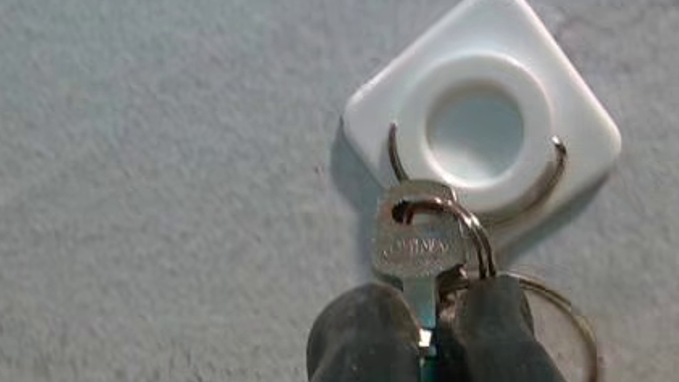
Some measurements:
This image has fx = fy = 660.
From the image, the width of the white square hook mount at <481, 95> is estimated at 33 millimetres.
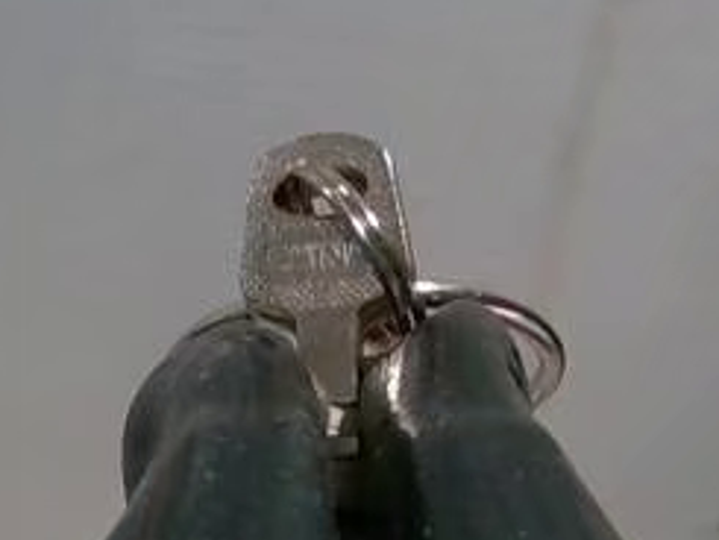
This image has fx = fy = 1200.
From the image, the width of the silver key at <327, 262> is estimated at 14 millimetres.
